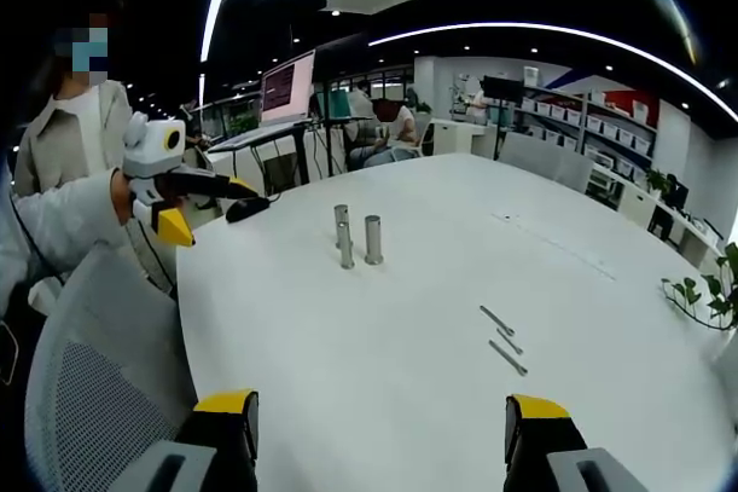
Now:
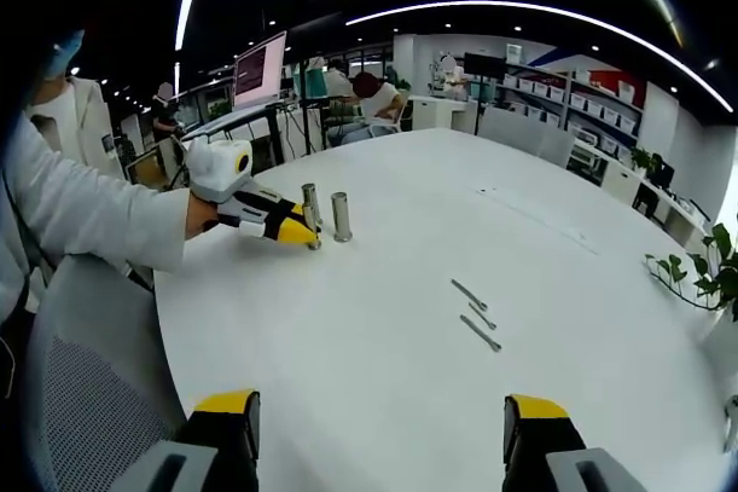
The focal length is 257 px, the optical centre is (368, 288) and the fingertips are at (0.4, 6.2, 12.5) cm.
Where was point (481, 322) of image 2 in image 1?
[508, 347]
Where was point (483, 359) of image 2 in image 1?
[505, 380]
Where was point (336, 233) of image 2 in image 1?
[367, 256]
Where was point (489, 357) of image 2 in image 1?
[514, 379]
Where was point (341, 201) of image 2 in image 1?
[374, 224]
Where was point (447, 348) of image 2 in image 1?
[476, 371]
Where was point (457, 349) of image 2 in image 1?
[485, 373]
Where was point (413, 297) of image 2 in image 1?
[443, 322]
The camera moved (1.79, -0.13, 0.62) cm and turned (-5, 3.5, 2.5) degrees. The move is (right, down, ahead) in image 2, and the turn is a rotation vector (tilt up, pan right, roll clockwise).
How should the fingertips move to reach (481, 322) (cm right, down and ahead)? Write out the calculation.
Match in image 1: (508, 347)
Lens distortion: too large to triangulate
Estimated depth ≈ 23.9 cm
Right of the camera ≈ 11.4 cm
Down from the camera ≈ 3.4 cm
From the fingertips = (right, down, depth) - fingertips = (11.4, 3.4, 23.9) - (0.4, 6.2, 12.5) = (11.0, -2.8, 11.4) cm
Is that point where the fingertips would close? no
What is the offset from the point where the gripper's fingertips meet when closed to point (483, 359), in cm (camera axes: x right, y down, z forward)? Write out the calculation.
Match in image 1: (505, 380)
Lens distortion: too large to triangulate
Estimated depth ≈ 21.0 cm
Right of the camera ≈ 10.5 cm
Down from the camera ≈ 6.4 cm
From the fingertips = (right, down, depth) - fingertips = (10.5, 6.4, 21.0) - (0.4, 6.2, 12.5) = (10.1, 0.2, 8.5) cm
Is that point where the fingertips would close? no
